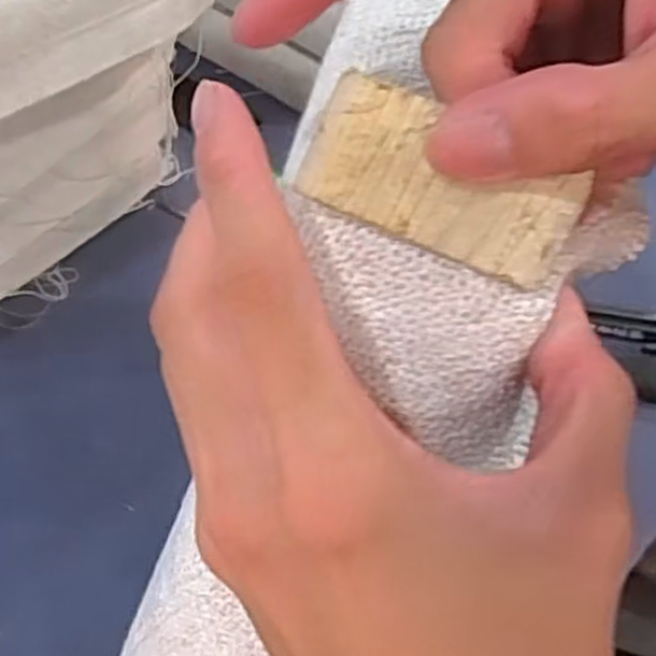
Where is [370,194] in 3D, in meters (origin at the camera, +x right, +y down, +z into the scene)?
(0.009, -0.031, 0.193)

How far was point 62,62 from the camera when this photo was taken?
2.053 feet

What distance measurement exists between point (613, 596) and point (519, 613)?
23 millimetres

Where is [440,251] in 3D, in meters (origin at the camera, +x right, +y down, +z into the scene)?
(0.025, -0.018, 0.196)

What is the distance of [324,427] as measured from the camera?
0.501 ft

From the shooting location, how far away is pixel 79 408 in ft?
2.522

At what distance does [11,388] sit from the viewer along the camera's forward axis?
29.39 inches

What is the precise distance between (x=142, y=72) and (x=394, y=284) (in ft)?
2.201

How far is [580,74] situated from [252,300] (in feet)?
0.266

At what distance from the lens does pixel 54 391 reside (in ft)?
2.507

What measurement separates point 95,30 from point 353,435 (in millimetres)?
583

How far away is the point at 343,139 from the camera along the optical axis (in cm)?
19.1

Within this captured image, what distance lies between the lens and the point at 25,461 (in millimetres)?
719

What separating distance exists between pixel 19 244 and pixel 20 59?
21.8 centimetres

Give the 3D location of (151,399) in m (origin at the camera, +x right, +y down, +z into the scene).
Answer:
(-0.180, 0.072, 0.804)

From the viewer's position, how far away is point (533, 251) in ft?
0.637

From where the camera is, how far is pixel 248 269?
6.07 inches

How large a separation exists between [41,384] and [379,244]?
2.100 feet

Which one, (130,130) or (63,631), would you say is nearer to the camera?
(63,631)
